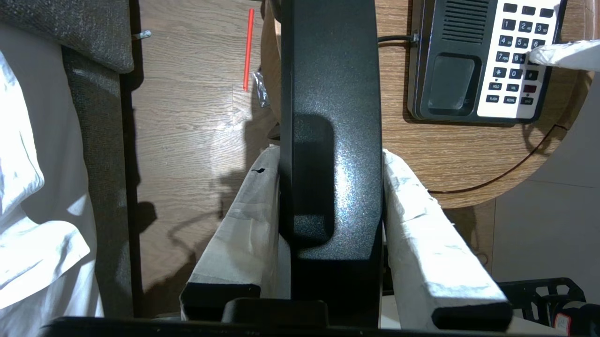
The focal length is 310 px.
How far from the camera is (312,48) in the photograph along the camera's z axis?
0.098 meters

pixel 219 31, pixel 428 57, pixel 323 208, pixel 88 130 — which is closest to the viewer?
pixel 323 208

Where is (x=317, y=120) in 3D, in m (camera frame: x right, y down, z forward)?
(0.005, -0.016, 0.097)

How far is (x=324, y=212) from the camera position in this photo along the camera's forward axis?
9.4cm

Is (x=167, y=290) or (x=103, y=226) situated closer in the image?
(x=103, y=226)

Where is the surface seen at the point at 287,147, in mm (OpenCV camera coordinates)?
(-5, -8, 97)

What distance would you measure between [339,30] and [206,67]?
81.2 centimetres

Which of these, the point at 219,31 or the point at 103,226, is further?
the point at 219,31

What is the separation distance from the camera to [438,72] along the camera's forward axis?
0.993ft

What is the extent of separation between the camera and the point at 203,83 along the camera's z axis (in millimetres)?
829

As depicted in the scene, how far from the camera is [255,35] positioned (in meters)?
0.836

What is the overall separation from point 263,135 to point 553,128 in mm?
669

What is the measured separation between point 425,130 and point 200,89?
0.665 meters

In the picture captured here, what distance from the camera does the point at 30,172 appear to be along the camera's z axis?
0.312 metres

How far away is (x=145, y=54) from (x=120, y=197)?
15.29 inches

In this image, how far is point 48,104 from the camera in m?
0.421

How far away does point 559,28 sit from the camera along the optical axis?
0.303 m

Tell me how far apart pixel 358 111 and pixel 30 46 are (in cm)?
48.1

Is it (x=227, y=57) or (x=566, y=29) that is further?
(x=227, y=57)

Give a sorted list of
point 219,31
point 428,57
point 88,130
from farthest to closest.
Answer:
point 219,31, point 88,130, point 428,57

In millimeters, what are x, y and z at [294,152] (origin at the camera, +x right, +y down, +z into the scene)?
(-2, -6, 95)

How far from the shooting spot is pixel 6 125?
0.293 meters

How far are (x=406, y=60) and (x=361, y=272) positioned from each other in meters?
0.292
